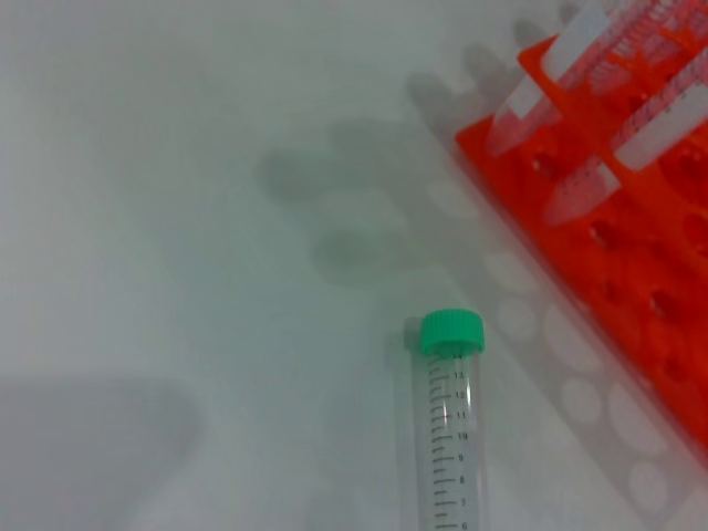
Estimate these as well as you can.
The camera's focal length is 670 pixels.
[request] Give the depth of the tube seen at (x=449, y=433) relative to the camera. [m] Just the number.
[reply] 0.21
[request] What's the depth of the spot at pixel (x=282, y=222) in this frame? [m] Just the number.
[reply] 0.23
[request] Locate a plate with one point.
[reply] Can't see any plate.
